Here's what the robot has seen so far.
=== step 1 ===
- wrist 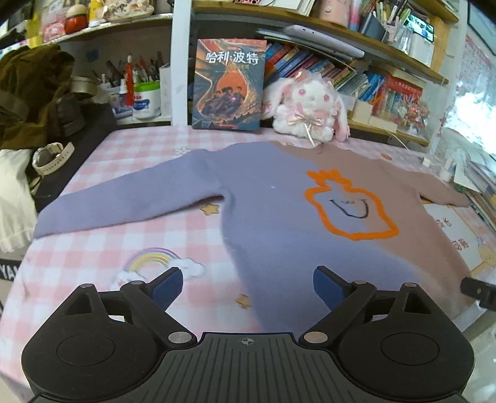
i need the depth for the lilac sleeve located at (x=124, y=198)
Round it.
~12 in

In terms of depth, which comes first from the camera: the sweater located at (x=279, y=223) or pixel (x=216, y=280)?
pixel (x=216, y=280)

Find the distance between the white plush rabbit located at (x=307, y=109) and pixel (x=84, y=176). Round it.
~20 in

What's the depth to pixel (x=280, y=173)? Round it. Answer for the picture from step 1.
~15 in

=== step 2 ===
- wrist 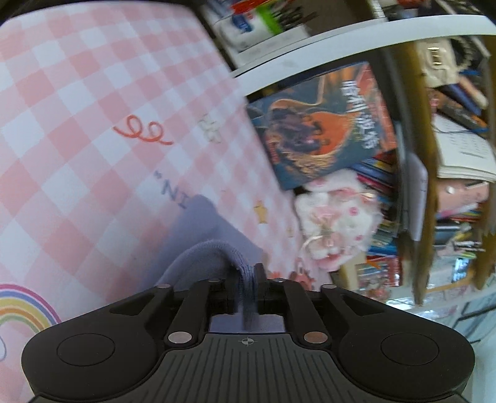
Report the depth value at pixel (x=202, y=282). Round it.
~4 in

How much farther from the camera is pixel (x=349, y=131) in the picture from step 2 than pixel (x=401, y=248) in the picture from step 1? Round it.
3 in

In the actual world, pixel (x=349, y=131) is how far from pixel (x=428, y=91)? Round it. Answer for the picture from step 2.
~7 in

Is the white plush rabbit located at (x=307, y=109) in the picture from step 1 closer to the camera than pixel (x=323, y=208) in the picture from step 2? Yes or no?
no

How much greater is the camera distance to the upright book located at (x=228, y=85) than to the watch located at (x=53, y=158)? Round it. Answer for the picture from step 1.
~6 in

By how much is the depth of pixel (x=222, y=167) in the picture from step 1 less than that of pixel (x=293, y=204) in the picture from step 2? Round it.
4 in

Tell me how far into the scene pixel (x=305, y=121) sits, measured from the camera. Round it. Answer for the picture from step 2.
~14 in

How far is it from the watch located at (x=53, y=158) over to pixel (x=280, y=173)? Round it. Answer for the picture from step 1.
~17 in

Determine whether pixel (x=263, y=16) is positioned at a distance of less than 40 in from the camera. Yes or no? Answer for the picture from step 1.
yes

